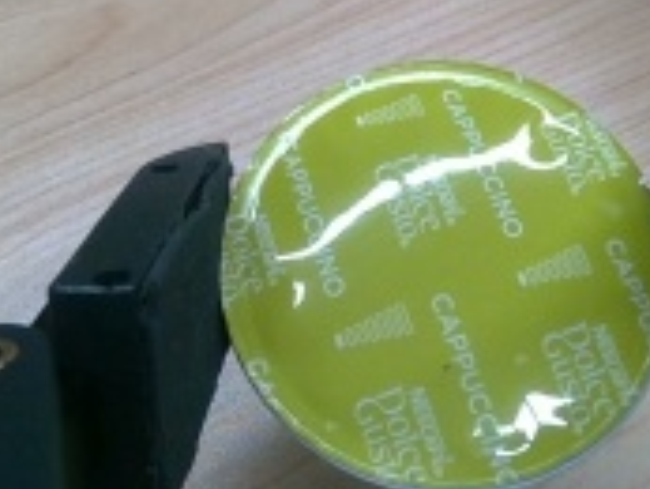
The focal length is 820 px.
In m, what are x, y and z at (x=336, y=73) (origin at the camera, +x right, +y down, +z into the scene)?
(0.003, -0.038, 0.177)

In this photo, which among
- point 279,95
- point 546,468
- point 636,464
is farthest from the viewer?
point 279,95

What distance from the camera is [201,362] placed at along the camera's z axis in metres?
0.083

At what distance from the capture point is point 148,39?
0.177m

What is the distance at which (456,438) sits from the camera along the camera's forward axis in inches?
3.20

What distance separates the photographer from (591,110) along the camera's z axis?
0.177 meters

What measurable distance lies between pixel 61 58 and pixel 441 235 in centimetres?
11.8

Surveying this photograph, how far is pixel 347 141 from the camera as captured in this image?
88mm

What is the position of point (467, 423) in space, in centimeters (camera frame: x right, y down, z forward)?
(1.4, 1.7, 8.1)

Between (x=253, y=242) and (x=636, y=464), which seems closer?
(x=253, y=242)

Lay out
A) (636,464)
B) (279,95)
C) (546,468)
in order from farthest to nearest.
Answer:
(279,95), (636,464), (546,468)

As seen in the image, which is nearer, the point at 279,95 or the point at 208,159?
the point at 208,159

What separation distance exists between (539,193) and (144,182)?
42 millimetres

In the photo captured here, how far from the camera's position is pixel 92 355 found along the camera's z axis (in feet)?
0.231

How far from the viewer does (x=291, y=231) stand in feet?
0.284

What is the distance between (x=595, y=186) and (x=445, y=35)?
106 millimetres

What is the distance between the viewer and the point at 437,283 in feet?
0.275

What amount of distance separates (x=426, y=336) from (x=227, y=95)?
103 mm

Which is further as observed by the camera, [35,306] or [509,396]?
[35,306]

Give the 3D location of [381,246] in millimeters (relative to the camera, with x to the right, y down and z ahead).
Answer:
(6, 0, 85)

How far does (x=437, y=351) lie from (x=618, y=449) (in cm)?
7.9

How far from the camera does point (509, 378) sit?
0.082 metres
